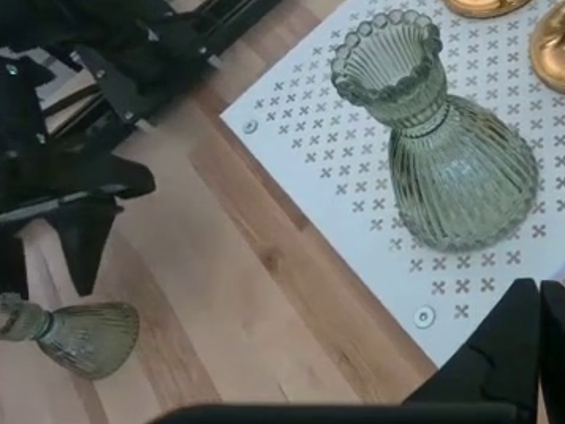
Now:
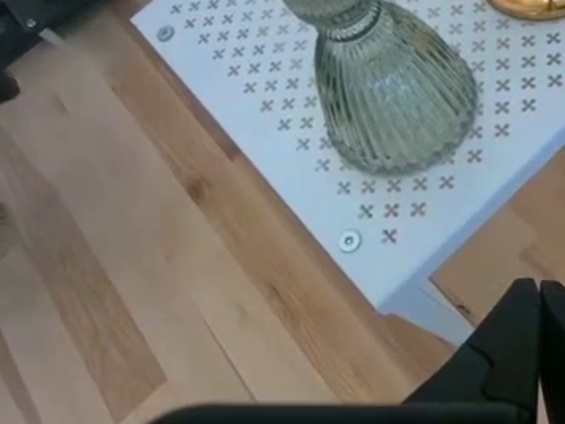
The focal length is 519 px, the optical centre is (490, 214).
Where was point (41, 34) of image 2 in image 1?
[137, 124]
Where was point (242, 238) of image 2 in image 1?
[313, 305]
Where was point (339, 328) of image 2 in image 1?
[407, 392]
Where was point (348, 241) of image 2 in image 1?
[423, 317]
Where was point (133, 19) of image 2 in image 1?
[222, 115]
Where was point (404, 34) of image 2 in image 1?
[467, 123]
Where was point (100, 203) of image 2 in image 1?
[184, 275]
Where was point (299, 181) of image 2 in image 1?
[374, 259]
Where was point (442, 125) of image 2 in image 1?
[506, 203]
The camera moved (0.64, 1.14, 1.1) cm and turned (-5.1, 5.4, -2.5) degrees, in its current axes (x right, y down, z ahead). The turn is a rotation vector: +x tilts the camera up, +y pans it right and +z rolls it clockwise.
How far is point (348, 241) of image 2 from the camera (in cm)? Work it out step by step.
Match in image 1: (423, 317)
Lens distortion: small
Without the rotation = (423, 317) rotated by (5.1, -5.4, 2.5) degrees = (370, 267)
Parallax in y = 267 - 241 = 26 px
Pixels from centre = 267 - 214 = 53 px
Depth = (focal length * move down - pixels from centre * move ahead) / parallax = (519 * 1.14 - 53 * 1.1) / 26 = (591.66 - 58.3) / 26 = 533.36 / 26 = 20.5 cm
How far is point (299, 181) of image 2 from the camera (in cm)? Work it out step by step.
Match in image 1: (374, 259)
Lens distortion: small
Without the rotation = (374, 259) rotated by (5.1, -5.4, 2.5) degrees = (321, 207)
Parallax in y = 207 - 181 = 26 px
Pixels from centre = 207 - 214 = -7 px
Depth = (focal length * move down - pixels from centre * move ahead) / parallax = (519 * 1.14 - (-7) * 1.1) / 26 = (591.66 - (-7.7)) / 26 = 599.36 / 26 = 23.1 cm
